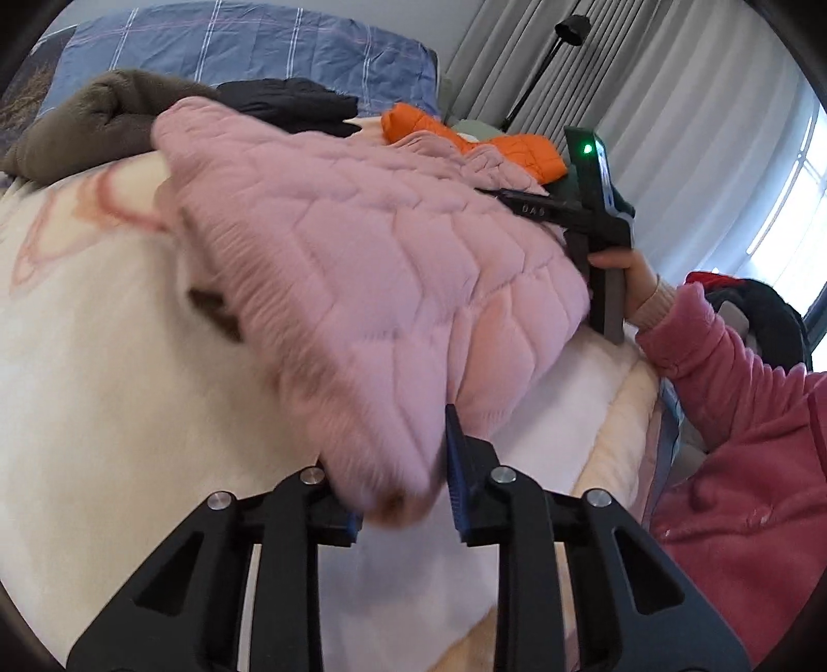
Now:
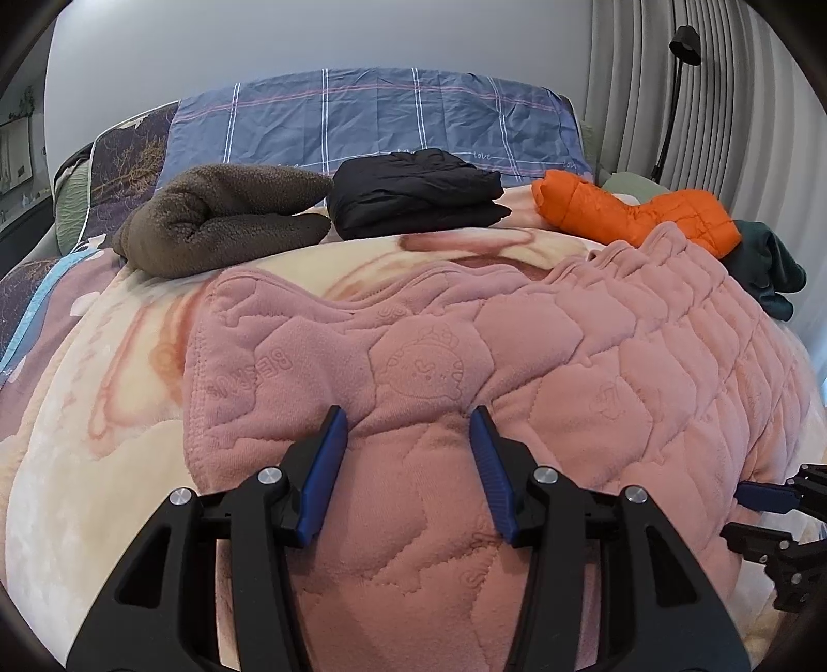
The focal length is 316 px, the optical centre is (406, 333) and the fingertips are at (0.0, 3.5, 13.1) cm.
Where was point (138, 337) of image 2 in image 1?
[54, 208]
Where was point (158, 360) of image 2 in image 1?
[83, 211]
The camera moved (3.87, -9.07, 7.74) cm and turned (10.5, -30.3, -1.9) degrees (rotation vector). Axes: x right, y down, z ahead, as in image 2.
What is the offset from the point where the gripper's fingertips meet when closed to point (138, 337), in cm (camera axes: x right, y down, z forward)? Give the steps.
Same point in image 1: (54, 208)
Lens distortion: too large to triangulate
Depth ≈ 21.7 cm
Right of the camera ≈ -25.4 cm
Down from the camera ≈ 0.5 cm
From the fingertips = (right, down, depth) − fingertips = (-25.4, 0.5, 21.7) − (0.0, 3.5, 13.1) = (-25.4, -3.0, 8.6) cm
Between the fingers? no
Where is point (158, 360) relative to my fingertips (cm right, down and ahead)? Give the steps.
Same point in image 1: (83, 211)
Lens distortion: too large to triangulate
Depth ≈ 19.2 cm
Right of the camera ≈ -19.6 cm
Down from the camera ≈ 2.1 cm
From the fingertips = (right, down, depth) − fingertips = (-19.6, 2.1, 19.2) − (0.0, 3.5, 13.1) = (-19.6, -1.4, 6.1) cm
Between the fingers? no
